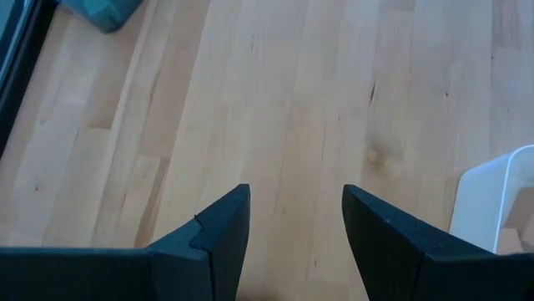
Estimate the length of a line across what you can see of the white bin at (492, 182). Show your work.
Actual size ≈ 5.8 cm
Opposite edges: (465, 173), (513, 201)
Size in pixels = √((513 − 465)² + (201 − 173)²) = 56 px
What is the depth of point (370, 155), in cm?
32.7
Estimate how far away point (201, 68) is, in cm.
36.9
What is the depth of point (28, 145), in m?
0.364
